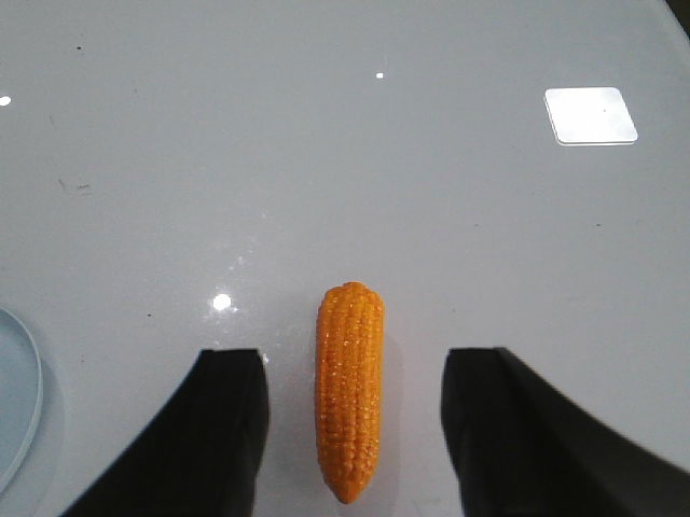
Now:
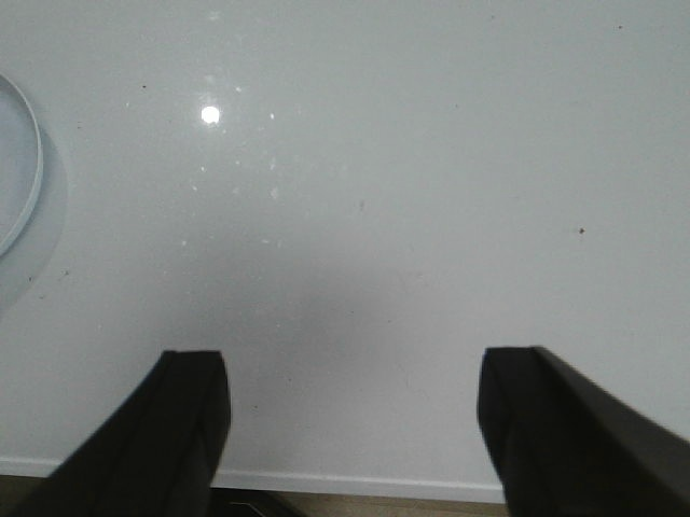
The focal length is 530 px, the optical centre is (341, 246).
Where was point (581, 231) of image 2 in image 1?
hidden
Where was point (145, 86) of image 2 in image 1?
[148, 309]
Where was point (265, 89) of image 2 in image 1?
[264, 302]
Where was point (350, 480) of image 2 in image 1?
out of view
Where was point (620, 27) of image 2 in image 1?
[595, 217]
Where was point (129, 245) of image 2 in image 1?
hidden
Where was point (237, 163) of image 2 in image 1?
hidden
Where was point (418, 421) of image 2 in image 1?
out of view
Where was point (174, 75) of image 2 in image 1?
[176, 297]
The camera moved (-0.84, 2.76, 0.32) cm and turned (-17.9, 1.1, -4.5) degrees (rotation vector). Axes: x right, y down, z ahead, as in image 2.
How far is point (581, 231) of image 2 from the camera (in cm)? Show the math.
Same point in image 1: hidden, so can't triangulate
Depth ≈ 36.8 cm
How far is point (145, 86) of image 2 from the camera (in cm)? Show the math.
Same point in image 1: (148, 309)
Lens distortion: small
Without the rotation = (148, 309) rotated by (17.9, -1.1, 4.5) degrees = (135, 125)
Shift in y = 125 - 86 = 39 px
Pixels from centre = 125 - 246 = -121 px
Depth = (focal length · move down - pixels from centre · move ahead) / shift = (530 · 2.76 - (-121) · 0.32) / 39 = (1462.8 - (-38.72)) / 39 = 1501.52 / 39 = 38.5 cm
